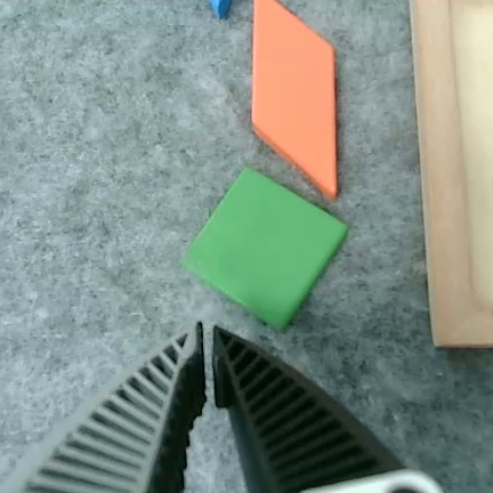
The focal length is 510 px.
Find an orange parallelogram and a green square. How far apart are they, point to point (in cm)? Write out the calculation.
Orange parallelogram: at (295, 86), depth ≈ 15.7 cm
Green square: at (266, 243), depth ≈ 14.7 cm
Gap in the image plane ≈ 4.9 cm
Depth gap = 15.7 - 14.7 = 1.0 cm
Straight-line distance = √(gap in the image plane² + depth gap²) = √(4.9² + 1.0²) = 5.0 cm
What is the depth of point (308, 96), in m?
0.156
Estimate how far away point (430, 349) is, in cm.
14.6
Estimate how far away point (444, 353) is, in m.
0.145
